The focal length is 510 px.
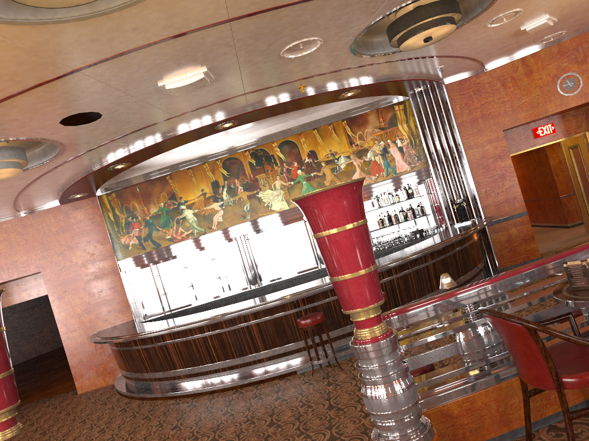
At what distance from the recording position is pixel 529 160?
41.6ft

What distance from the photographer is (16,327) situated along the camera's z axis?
19105 mm

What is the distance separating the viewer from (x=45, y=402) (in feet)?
32.5

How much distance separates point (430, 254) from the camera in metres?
7.46

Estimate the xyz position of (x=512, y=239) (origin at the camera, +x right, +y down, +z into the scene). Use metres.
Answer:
(3.96, 0.22, 9.26)

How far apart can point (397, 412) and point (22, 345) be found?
2016 centimetres

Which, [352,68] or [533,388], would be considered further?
[352,68]

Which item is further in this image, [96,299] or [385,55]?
[96,299]

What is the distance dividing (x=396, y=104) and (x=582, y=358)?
302 inches

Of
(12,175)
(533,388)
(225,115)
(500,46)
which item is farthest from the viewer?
(500,46)

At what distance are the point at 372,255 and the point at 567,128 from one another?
28.9ft

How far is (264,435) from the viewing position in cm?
502

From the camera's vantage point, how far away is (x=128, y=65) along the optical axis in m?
4.32

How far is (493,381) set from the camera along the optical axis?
2856 mm

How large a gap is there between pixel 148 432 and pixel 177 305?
4.06 m

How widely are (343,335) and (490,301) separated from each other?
4.09m

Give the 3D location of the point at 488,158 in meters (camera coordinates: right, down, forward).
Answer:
(3.51, -1.25, 9.25)

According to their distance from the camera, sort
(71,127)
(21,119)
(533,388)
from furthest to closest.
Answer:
1. (71,127)
2. (21,119)
3. (533,388)

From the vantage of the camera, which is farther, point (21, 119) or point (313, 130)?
point (313, 130)

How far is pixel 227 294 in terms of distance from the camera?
9986 mm

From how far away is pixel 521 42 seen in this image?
7992 mm

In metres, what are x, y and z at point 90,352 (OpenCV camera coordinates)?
(-3.88, 2.38, 9.70)

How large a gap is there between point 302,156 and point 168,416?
5.22 metres
